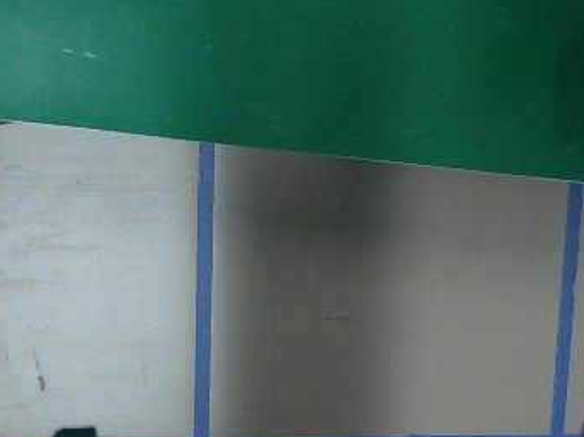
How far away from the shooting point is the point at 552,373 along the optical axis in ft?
1.789

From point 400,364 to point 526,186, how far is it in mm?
144

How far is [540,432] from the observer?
0.553 metres

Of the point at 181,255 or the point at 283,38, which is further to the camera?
the point at 181,255

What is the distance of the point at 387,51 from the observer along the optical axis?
16.79 inches

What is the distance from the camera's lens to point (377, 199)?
1.673 ft

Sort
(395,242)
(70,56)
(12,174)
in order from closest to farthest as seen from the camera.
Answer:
1. (70,56)
2. (12,174)
3. (395,242)

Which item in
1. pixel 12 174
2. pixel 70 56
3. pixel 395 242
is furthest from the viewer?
pixel 395 242

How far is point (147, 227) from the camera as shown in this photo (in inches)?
19.65

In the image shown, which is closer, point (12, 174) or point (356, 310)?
point (12, 174)

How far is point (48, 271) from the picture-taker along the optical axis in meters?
0.498

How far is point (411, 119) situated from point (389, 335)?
0.534 ft

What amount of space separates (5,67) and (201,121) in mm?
106

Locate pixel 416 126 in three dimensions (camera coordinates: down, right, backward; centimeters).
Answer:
(-5.1, 6.9, -43.4)

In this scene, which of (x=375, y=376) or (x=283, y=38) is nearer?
(x=283, y=38)

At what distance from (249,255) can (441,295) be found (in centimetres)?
13.0

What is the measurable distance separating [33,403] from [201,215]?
16.4cm

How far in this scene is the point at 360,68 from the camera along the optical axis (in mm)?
427

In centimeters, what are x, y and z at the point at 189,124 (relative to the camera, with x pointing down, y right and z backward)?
(-5.1, -5.5, -42.2)

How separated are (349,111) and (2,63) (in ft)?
0.612

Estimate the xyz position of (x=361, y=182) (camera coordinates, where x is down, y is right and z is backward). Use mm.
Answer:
(-23, 45, -507)

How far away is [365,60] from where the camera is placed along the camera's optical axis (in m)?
0.426

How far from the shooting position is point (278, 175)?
0.501 m
